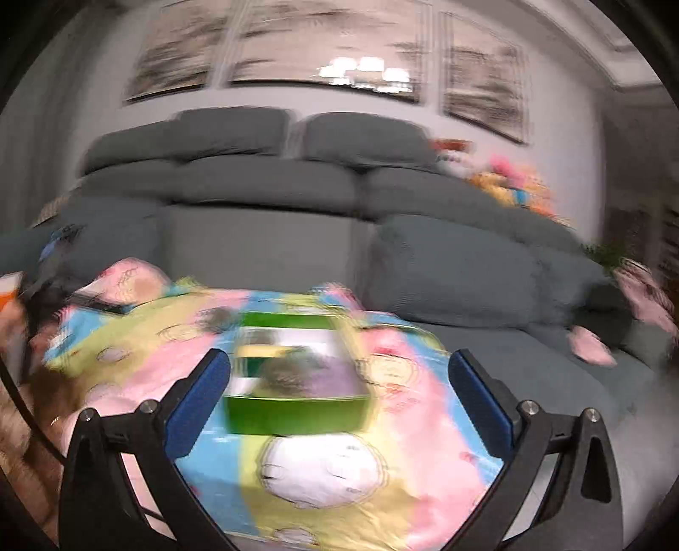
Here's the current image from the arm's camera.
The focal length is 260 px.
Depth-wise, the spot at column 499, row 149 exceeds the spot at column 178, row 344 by 645 millimetres.
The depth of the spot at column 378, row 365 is 545 millimetres.
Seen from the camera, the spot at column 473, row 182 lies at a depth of 1034 millimetres.
